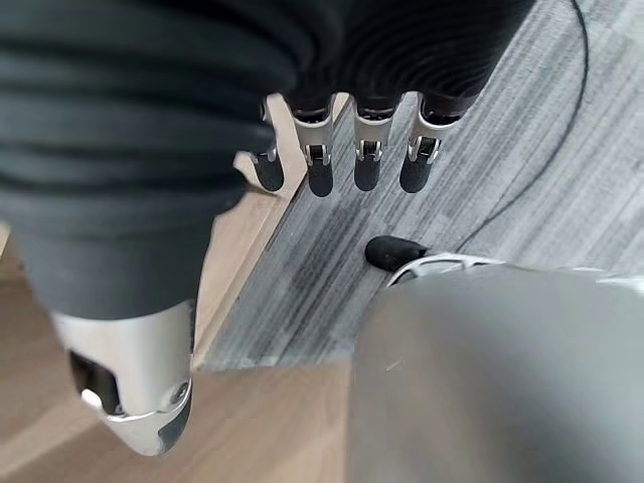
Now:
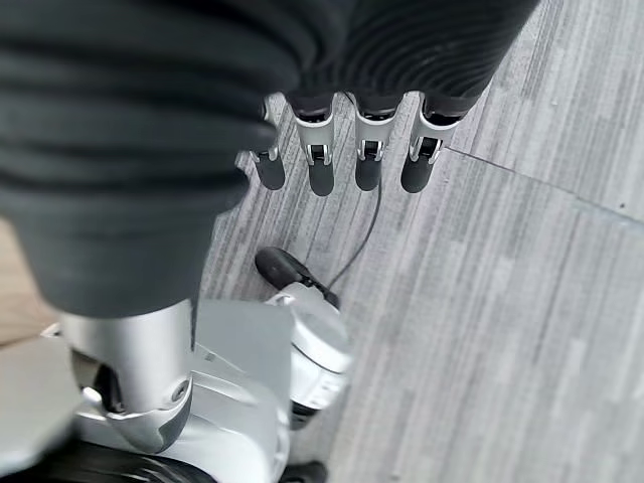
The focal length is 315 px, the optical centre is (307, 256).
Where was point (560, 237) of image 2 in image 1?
out of view
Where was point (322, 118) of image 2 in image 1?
on the gripper
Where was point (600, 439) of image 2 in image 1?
out of view
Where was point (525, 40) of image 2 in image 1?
out of view
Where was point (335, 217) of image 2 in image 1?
[563, 140]
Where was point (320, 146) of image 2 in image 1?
on the gripper
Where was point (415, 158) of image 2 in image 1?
on the gripper
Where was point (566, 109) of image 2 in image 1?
out of view
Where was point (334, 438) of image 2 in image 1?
hidden
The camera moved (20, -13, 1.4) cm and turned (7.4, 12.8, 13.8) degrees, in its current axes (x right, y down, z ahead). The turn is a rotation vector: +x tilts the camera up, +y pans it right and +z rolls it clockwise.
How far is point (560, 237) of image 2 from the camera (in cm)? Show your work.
In image 1: out of view, so can't triangulate
Depth ~ 64.4 cm
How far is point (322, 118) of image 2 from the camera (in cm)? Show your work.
In image 1: it moves with the camera, so can't triangulate
Depth ~ 14.0 cm
